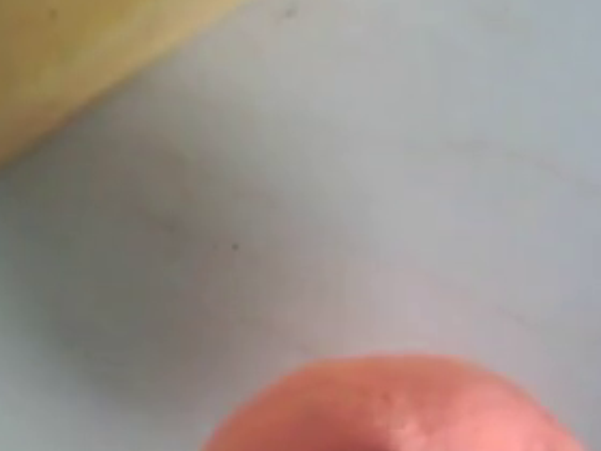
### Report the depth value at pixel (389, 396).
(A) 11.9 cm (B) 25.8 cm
A

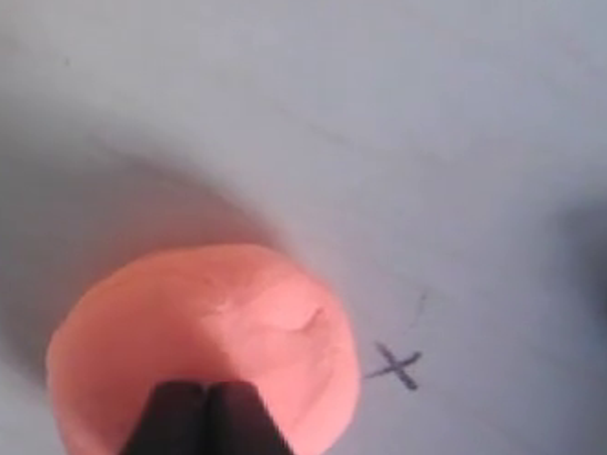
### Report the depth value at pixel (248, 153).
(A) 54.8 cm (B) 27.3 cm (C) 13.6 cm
C

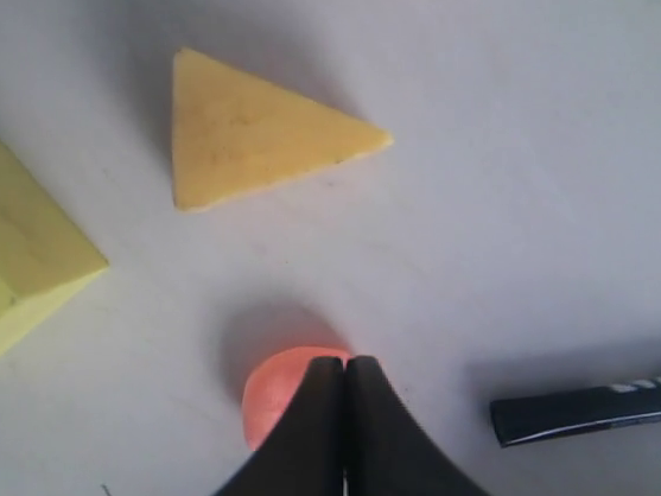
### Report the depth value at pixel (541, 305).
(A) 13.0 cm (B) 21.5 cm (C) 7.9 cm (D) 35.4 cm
B

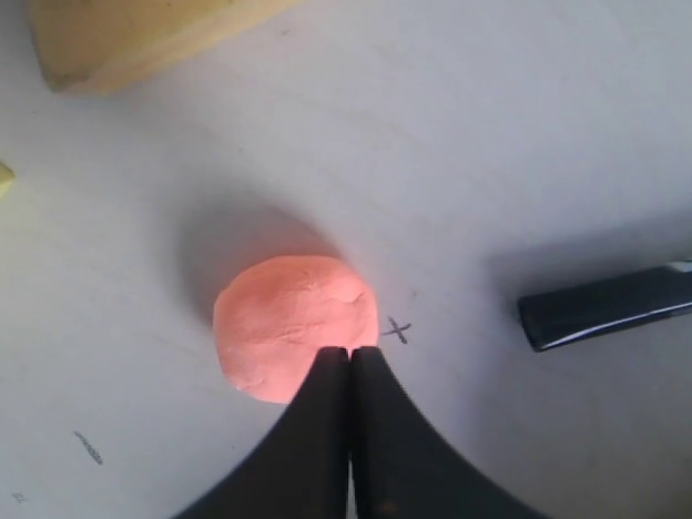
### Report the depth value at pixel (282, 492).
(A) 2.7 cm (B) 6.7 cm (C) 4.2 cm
B

